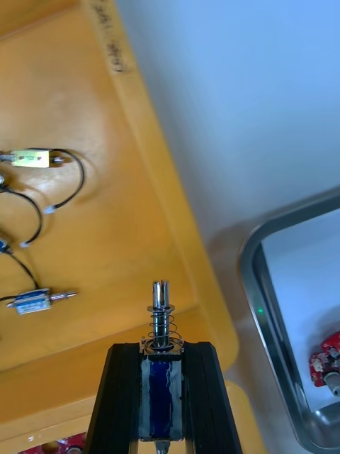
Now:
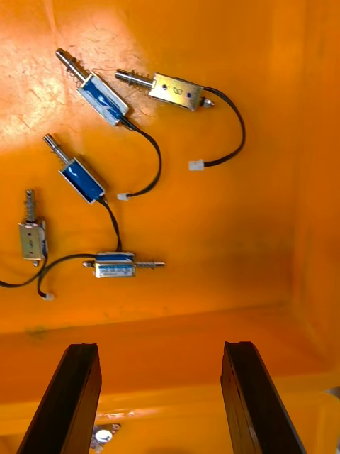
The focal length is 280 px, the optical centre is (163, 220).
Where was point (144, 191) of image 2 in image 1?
[35, 236]
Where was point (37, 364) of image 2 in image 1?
out of view
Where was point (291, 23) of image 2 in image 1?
[105, 86]
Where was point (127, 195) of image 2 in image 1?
[25, 242]
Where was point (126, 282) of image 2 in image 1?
[53, 315]
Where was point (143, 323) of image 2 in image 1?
[78, 348]
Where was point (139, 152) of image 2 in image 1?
[27, 207]
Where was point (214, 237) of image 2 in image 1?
[110, 261]
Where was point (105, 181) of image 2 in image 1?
[9, 234]
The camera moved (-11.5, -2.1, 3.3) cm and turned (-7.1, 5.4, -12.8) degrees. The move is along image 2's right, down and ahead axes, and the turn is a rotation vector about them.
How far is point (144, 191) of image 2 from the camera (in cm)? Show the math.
Same point in image 1: (35, 236)
Lens distortion: small
Corrected for the turn = (35, 236) rotated by (7.1, -5.4, 12.8) degrees = (4, 168)
Shift in x = 4 - 144 = -140 px
Pixels from centre = 4 - 163 = -159 px
Depth = (focal length * move right - pixels from centre * move ahead) / shift = (280 * (-11.5) - (-159) * 3.3) / (-140) = (-3220 - (-524.7)) / (-140) = -2695.3 / (-140) = 19.3 cm
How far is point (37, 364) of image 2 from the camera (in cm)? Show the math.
Same point in image 1: out of view, so can't triangulate
Depth ~ 22.0 cm
